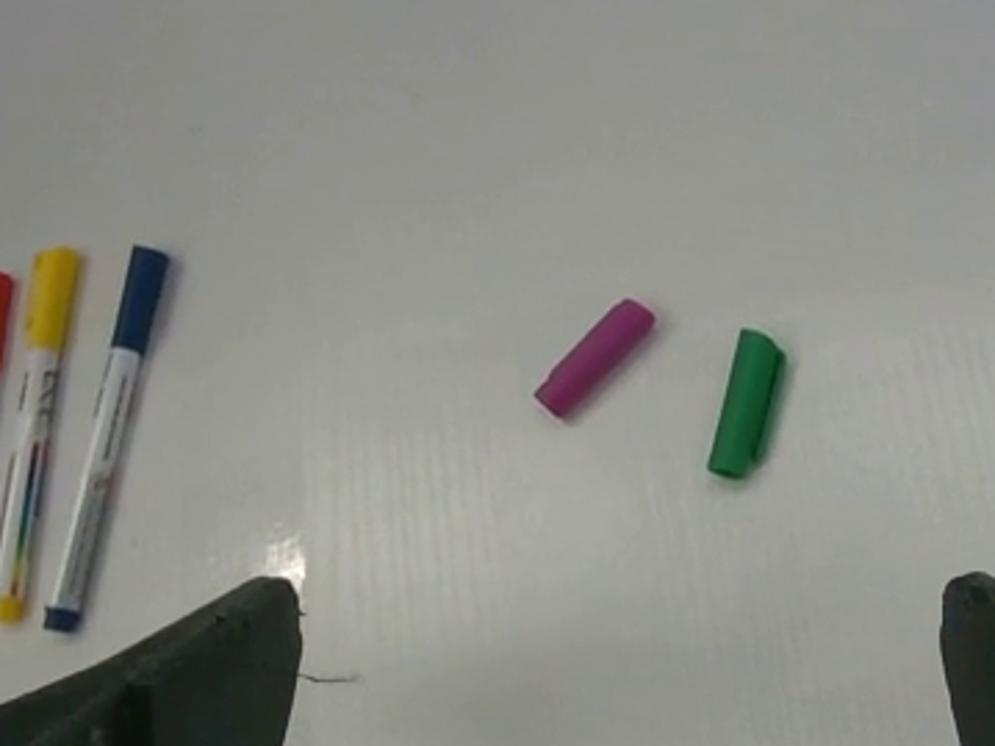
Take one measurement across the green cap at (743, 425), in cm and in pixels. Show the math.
True span ≈ 4.2 cm
Opposite edges: (731, 478), (766, 335)
Span in pixels = sqrt((766 - 731)^2 + (478 - 335)^2) = 147 px
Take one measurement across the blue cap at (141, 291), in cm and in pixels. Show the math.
True span ≈ 3.6 cm
Opposite edges: (128, 347), (152, 250)
Span in pixels = sqrt((152 - 128)^2 + (347 - 250)^2) = 100 px
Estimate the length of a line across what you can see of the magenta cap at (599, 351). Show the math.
True span ≈ 4.2 cm
Opposite edges: (545, 406), (645, 306)
Span in pixels = sqrt((645 - 545)^2 + (406 - 306)^2) = 141 px
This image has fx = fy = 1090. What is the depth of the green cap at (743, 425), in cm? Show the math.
Distance from the camera = focal length * true span / span in pixels = 1090 * 4.2 / 147 = 31.1 cm
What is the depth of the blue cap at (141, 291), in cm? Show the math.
Distance from the camera = focal length * true span / span in pixels = 1090 * 3.6 / 100 = 39.2 cm
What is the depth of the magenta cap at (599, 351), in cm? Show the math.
Distance from the camera = focal length * true span / span in pixels = 1090 * 4.2 / 141 = 32.5 cm
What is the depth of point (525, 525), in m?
0.32
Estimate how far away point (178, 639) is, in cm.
11.8
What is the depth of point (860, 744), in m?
0.28
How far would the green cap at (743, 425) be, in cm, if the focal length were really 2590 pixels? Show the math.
Distance from the camera = focal length * true span / span in pixels = 2590 * 4.2 / 147 = 74.0 cm
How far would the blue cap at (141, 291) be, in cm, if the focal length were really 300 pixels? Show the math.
Distance from the camera = focal length * true span / span in pixels = 300 * 3.6 / 100 = 10.8 cm
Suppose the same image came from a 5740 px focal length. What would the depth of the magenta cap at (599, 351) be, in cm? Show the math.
Distance from the camera = focal length * true span / span in pixels = 5740 * 4.2 / 141 = 171.0 cm
